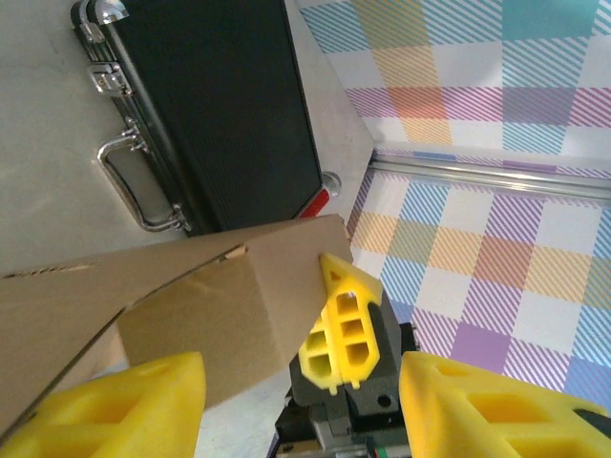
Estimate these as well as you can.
Q: what depth is the black case near (225, 105) at
A: About 35.5 centimetres.
Q: is the surface at (450, 63) more distant from the lens than the surface at (153, 154)
A: Yep.
Q: what depth is the surface at (190, 148) at
A: About 33.4 centimetres.
Q: For this image, determine the depth of the surface at (335, 299).
A: About 18.1 centimetres.
Q: whether the surface at (183, 364) is farther from the viewer than the surface at (538, 128)
A: Nope.
Q: How far from the camera would you say the surface at (543, 287) is?
A: About 66.3 centimetres.
Q: What's the as-the-crow-flies distance from the surface at (183, 364) to the surface at (543, 287)?
A: About 74.4 centimetres.
